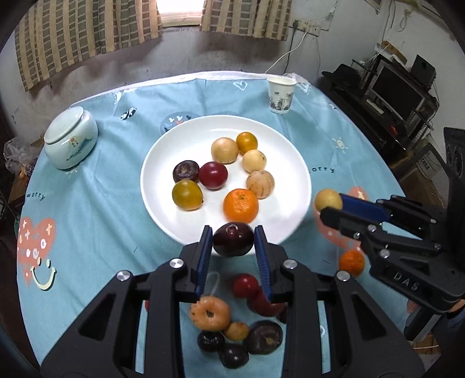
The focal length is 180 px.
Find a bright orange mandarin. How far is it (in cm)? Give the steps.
Pixel: (241, 205)
Edges: (222, 206), (258, 206)
Apparent size = 258 - 222 = 36 px
Physical size ~ 4.5 cm
Depth = focal length * physical size / apparent size = 180 * 4.5 / 36 = 22.5 cm
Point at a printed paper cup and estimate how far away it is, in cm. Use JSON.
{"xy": [280, 94], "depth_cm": 36.5}
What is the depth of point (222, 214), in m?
0.242
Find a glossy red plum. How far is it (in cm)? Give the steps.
Pixel: (214, 175)
Edges: (203, 185), (223, 164)
Apparent size = sqrt((223 - 203)**2 + (185 - 164)**2) = 29 px
Physical size ~ 3.9 cm
Depth = focal length * physical size / apparent size = 180 * 3.9 / 29 = 24.2 cm
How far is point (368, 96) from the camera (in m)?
1.036
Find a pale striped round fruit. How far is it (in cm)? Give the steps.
Pixel: (260, 184)
Edges: (250, 174), (271, 192)
Apparent size = sqrt((271 - 250)**2 + (192 - 174)**2) = 28 px
Physical size ~ 3.9 cm
Depth = focal length * physical size / apparent size = 180 * 3.9 / 28 = 25.1 cm
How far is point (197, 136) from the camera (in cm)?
31.0
